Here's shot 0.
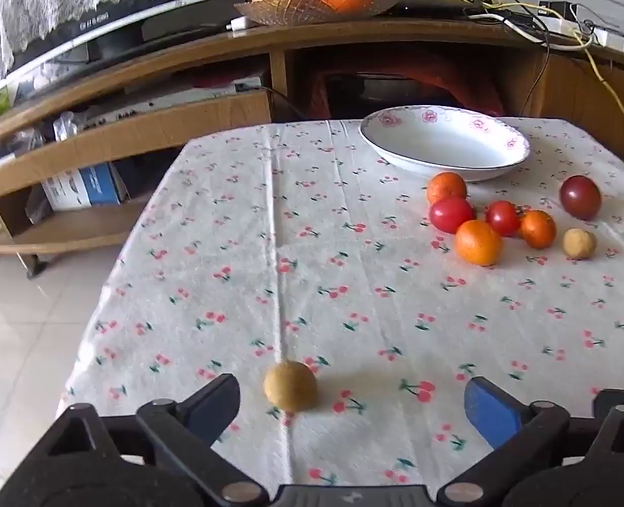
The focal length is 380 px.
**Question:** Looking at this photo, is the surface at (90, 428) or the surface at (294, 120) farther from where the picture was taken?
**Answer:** surface at (294, 120)

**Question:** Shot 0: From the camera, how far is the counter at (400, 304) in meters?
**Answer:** 0.227

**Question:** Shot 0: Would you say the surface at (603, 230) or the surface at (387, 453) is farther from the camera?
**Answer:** surface at (603, 230)

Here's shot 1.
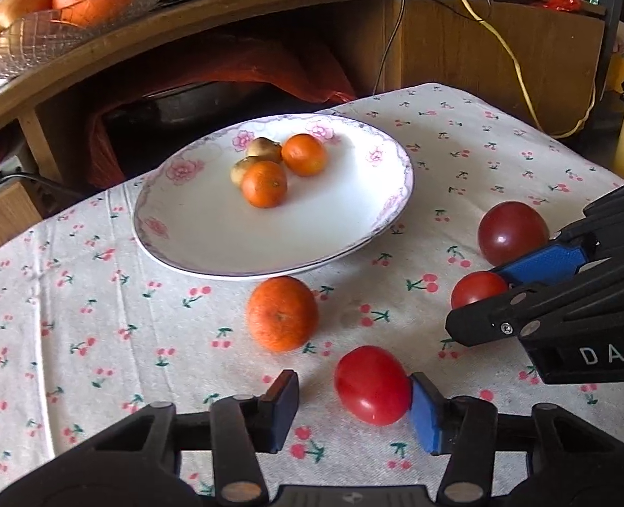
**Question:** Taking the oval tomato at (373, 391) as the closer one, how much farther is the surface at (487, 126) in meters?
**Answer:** 0.194

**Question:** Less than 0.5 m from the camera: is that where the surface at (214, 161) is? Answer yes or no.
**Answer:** yes

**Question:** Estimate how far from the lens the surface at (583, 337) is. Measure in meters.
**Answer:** 0.076

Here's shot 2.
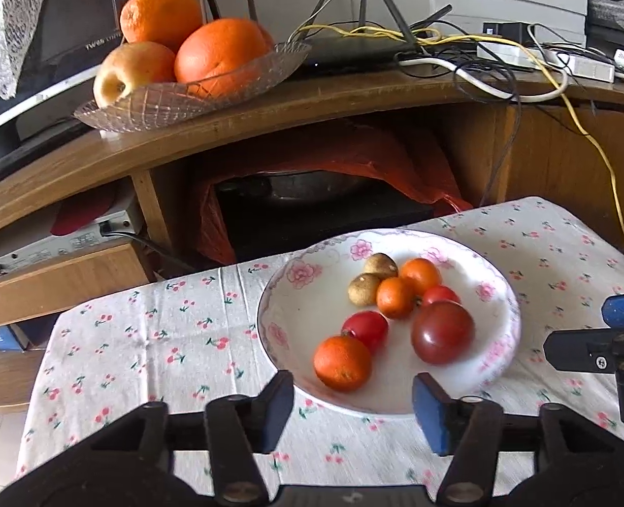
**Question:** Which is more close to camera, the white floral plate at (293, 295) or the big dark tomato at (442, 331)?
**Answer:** big dark tomato

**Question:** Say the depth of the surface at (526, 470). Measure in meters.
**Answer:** 0.167

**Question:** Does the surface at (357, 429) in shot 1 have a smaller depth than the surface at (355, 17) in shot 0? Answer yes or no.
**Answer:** yes

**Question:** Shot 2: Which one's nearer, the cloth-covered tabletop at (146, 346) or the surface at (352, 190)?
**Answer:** cloth-covered tabletop at (146, 346)

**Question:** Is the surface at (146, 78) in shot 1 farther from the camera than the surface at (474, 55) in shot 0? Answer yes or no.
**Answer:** no

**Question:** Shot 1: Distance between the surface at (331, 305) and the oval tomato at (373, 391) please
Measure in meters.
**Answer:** 0.074

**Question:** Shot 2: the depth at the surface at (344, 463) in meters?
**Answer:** 0.194

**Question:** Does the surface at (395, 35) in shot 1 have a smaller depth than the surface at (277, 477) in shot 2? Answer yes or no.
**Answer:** no

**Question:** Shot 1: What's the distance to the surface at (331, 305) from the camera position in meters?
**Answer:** 0.202

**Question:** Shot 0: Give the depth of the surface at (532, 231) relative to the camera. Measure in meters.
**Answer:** 0.254

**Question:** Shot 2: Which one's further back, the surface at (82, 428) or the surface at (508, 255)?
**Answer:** surface at (508, 255)

